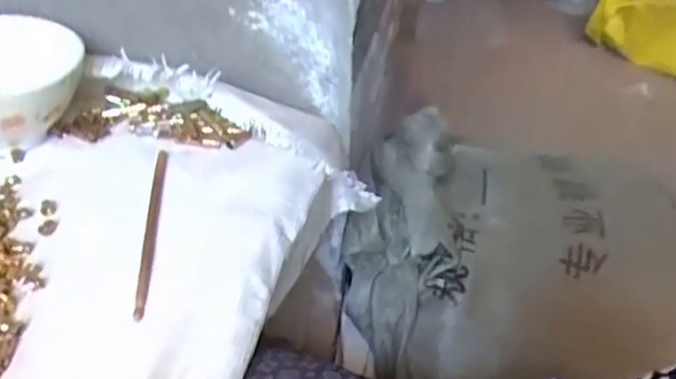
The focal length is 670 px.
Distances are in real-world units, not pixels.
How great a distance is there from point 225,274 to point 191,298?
0.027 metres

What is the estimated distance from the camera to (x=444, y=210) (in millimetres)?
784

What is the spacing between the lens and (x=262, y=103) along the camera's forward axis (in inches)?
23.34

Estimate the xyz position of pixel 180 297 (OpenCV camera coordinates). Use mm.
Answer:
(-101, 69, 429)

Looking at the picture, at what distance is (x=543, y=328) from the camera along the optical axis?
743 millimetres

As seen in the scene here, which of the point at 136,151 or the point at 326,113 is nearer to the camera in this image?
the point at 136,151

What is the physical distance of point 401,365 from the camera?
0.731 meters

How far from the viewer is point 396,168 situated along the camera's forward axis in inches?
30.87

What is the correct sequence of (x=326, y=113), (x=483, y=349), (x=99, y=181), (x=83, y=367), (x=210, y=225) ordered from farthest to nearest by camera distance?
(x=483, y=349) → (x=326, y=113) → (x=99, y=181) → (x=210, y=225) → (x=83, y=367)

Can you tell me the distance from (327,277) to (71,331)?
385 mm

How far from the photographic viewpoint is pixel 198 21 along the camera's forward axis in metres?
0.575

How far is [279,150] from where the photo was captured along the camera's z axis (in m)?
0.554

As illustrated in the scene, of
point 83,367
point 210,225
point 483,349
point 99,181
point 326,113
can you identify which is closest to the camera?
point 83,367

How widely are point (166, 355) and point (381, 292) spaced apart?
384mm

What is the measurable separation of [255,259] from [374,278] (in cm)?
30.6

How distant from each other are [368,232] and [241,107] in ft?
0.756

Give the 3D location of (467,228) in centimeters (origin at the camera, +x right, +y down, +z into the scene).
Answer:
(15.6, 4.6, 80.7)

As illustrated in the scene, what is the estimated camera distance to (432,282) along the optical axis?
76.0cm

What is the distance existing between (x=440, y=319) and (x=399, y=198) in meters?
0.146

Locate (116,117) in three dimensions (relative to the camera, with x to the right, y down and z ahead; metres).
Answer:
(-0.197, -0.064, 0.597)

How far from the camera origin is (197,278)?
1.450 ft

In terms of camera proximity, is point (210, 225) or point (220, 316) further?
point (210, 225)

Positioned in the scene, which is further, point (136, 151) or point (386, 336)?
point (386, 336)
